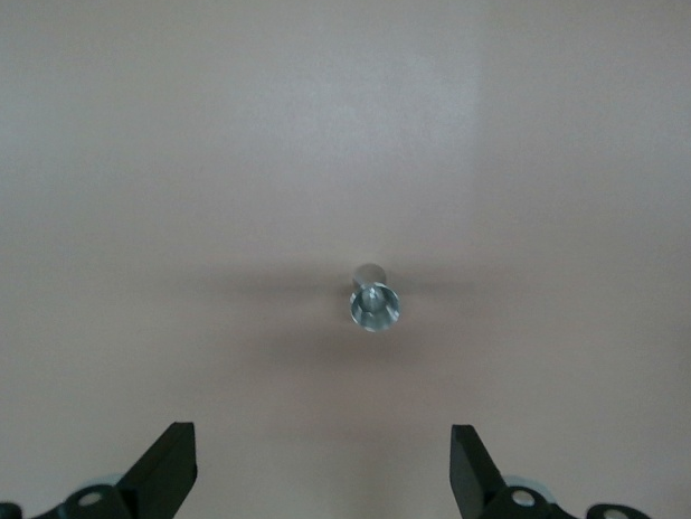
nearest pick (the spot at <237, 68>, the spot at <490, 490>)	the spot at <490, 490>
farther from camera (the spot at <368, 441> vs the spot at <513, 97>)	the spot at <368, 441>
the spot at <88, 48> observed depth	19 inches
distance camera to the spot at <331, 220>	20 inches
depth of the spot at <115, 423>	22 inches
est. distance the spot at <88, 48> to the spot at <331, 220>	13 inches
